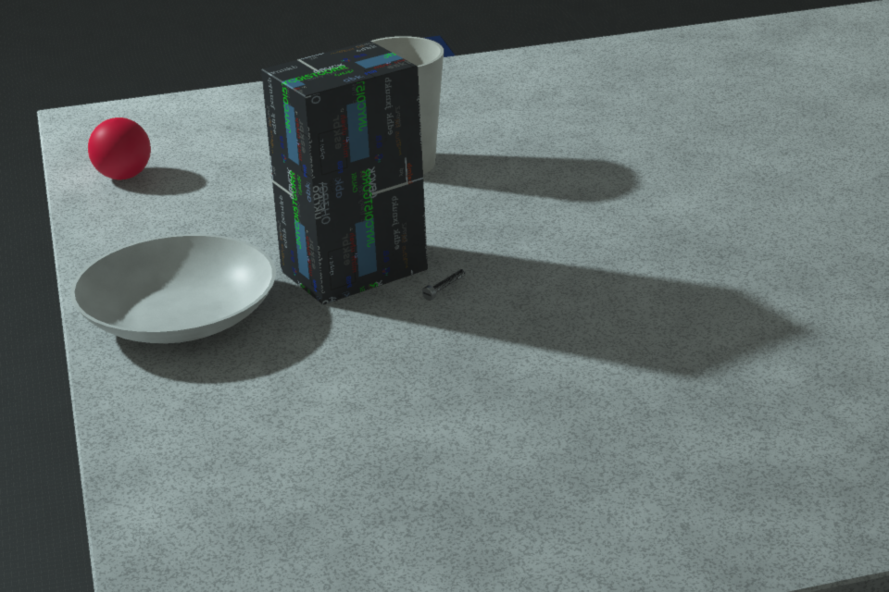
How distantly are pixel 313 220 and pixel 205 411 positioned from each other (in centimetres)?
18.2

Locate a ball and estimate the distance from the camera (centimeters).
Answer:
[118,148], 148.6 centimeters

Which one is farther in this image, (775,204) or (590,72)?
(590,72)

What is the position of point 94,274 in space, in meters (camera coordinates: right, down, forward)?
(-0.275, -0.017, 1.307)

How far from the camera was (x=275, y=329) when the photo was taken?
4.171 ft

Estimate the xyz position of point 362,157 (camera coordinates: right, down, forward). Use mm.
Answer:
(-63, -106, 1266)

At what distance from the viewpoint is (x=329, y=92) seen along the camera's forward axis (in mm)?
1226

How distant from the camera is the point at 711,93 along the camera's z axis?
5.403ft

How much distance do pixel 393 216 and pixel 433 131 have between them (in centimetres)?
21.1

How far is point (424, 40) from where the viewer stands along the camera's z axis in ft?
4.919

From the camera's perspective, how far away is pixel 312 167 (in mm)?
1244

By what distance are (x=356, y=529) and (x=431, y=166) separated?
53.8cm

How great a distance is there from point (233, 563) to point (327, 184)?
0.346 m

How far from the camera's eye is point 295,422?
45.57 inches

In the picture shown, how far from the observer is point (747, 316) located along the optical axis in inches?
49.64

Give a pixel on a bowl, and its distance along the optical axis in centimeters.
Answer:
[173,287], 132.9 centimeters

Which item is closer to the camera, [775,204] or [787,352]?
[787,352]

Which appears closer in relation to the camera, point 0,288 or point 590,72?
point 590,72

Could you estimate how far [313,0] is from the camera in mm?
4124
